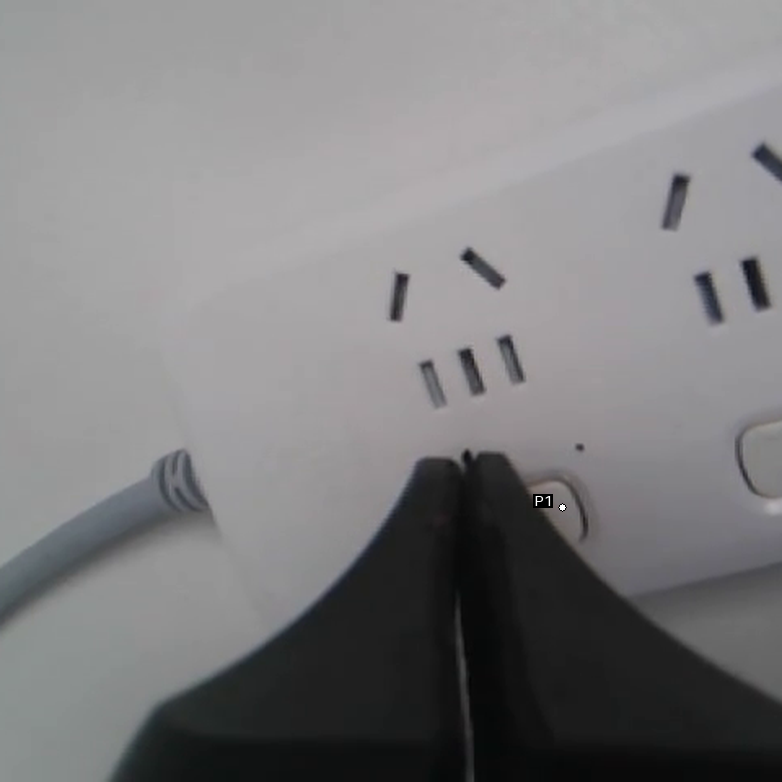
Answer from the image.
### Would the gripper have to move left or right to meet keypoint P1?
right

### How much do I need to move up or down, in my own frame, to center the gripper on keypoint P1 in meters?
up: 0.004 m

